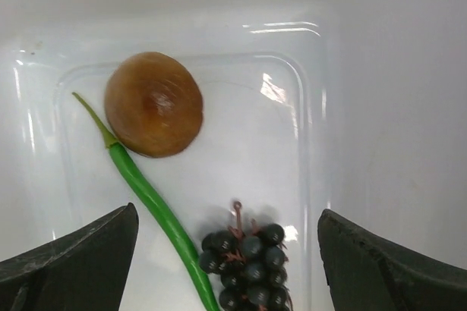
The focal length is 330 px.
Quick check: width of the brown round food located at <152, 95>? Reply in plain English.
7.4 centimetres, roughly.

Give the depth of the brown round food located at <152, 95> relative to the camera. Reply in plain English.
About 22.7 centimetres.

